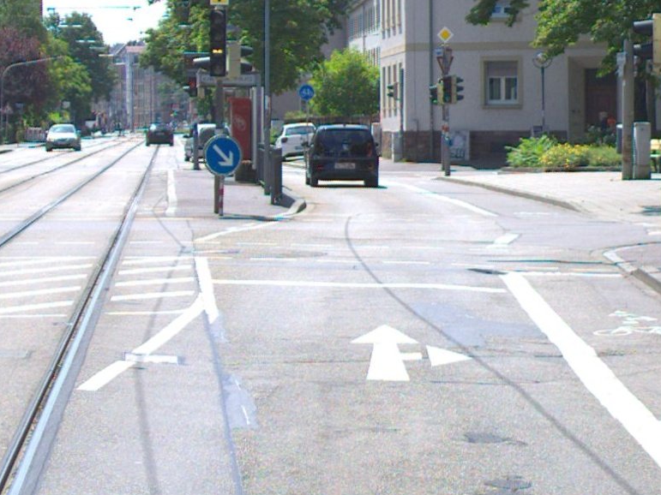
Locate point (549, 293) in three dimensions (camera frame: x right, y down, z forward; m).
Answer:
(2.06, 0.42, 27.54)

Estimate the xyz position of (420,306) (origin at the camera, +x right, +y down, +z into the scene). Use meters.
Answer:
(0.77, 0.50, 24.98)

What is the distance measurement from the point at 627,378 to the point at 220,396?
3.53 meters

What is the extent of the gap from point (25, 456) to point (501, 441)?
2541 mm

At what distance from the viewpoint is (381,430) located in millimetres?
14866

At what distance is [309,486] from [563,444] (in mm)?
2345

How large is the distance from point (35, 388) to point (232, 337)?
175 inches

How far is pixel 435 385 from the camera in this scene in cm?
1762

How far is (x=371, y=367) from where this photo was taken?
19.0 metres

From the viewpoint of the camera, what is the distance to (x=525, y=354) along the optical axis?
20210 mm

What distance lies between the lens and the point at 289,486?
40.9ft

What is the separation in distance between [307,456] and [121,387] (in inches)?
125

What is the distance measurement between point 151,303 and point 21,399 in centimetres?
835

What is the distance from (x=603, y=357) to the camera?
20341 mm

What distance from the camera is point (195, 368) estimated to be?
18.4 metres

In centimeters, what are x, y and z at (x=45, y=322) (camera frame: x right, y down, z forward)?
(-211, 55, 2188)

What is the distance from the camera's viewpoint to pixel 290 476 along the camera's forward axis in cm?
1284

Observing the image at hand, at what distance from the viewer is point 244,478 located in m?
12.6
